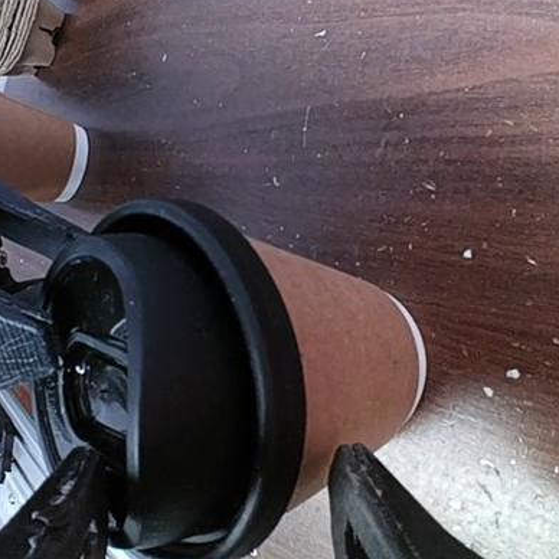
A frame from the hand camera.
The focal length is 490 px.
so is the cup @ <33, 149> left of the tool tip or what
yes
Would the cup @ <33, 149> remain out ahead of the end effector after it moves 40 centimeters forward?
no
